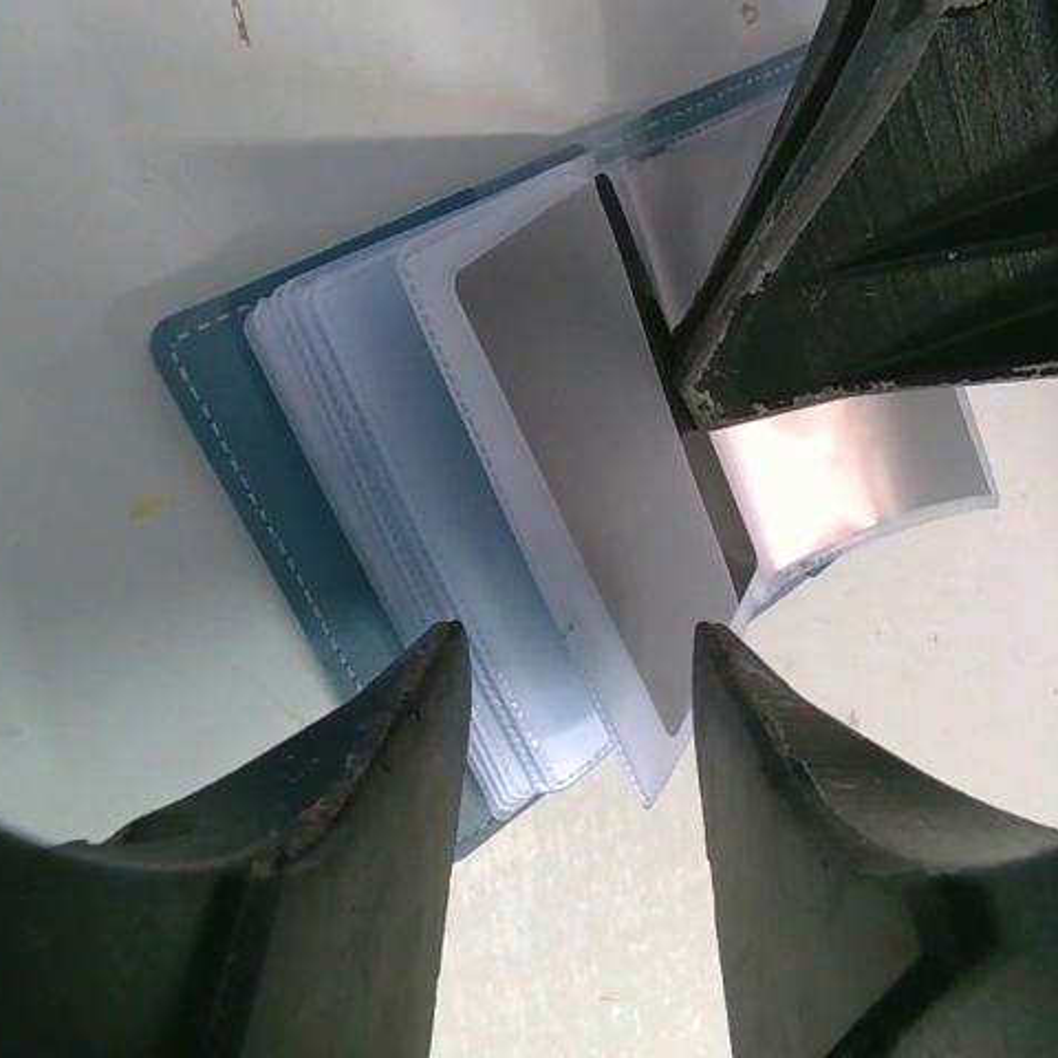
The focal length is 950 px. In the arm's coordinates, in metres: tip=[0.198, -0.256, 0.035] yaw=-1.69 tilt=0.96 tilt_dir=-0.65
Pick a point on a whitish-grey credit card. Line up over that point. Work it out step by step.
Whitish-grey credit card: at (598, 463)
Where the gripper would land: (574, 643)
Error right in the image: about 0.011 m
Error up in the image: about 0.028 m
Image right, in the arm's axes = (cos(yaw), sin(yaw)) = (cos(-1.69), sin(-1.69)) = (-0.119, -0.993)
Image up, in the arm's axes = (-sin(yaw), cos(yaw)) = (0.993, -0.119)
Move = error right * image right + error up * image up = 0.011 * (-0.119, -0.993) + 0.028 * (0.993, -0.119) = (0.026, -0.014) m
New position = tip + move = (0.198, -0.256) + (0.026, -0.014) = (0.224, -0.270) m
Distance to move = sqrt(0.026^2 + (-0.014)^2) = 0.030 m
Lined up before the move (within 0.02 m)? 0.030 >= 0.02, so no
